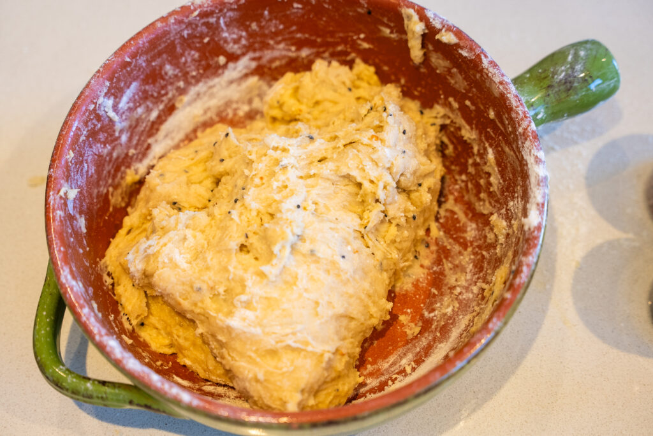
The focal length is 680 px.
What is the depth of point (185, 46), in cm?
42.1
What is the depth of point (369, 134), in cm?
38.2
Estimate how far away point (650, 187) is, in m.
0.446
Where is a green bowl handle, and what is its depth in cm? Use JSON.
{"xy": [71, 378], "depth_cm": 33.6}
